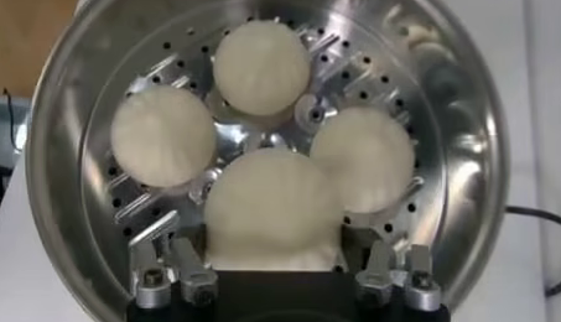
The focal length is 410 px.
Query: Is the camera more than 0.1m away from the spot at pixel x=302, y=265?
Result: yes
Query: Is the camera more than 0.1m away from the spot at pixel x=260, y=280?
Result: yes
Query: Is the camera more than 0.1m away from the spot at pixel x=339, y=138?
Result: yes
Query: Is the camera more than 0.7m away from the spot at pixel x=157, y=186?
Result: no
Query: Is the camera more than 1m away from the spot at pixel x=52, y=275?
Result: no
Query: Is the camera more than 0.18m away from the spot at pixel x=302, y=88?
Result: yes
